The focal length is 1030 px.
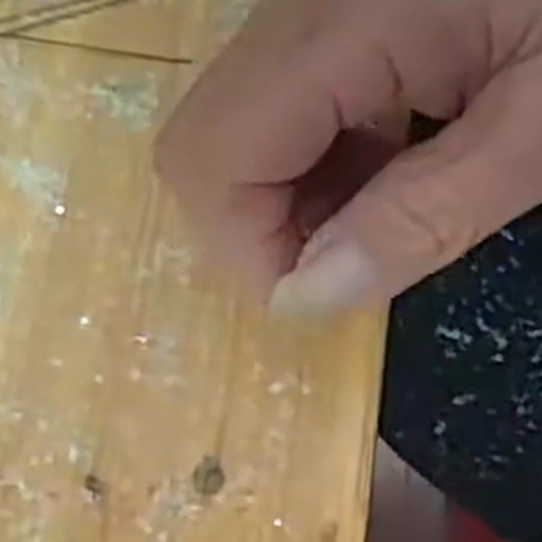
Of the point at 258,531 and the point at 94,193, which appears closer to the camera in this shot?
the point at 258,531

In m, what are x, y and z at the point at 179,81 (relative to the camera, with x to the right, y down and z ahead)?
(-0.024, -0.050, 0.272)

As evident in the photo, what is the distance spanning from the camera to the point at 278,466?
9.26 inches

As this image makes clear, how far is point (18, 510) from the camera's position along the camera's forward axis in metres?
0.234

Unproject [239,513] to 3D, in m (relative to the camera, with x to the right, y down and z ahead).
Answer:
(-0.007, 0.053, 0.232)

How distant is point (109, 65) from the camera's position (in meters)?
0.273

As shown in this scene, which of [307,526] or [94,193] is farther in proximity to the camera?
[94,193]

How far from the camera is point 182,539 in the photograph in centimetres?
23.1

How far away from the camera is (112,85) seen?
27.1cm

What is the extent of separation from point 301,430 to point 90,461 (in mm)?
48

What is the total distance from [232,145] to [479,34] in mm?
48

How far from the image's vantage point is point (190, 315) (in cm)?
24.8

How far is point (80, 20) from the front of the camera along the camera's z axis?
279mm

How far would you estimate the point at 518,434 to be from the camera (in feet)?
1.333

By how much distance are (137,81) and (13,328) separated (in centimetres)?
7.3

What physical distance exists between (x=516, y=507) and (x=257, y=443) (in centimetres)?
22.8

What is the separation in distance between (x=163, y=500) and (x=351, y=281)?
0.074 m

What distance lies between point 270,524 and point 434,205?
0.281 feet

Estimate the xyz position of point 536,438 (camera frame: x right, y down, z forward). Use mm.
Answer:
(102, 64, 405)

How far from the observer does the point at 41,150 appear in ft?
0.870
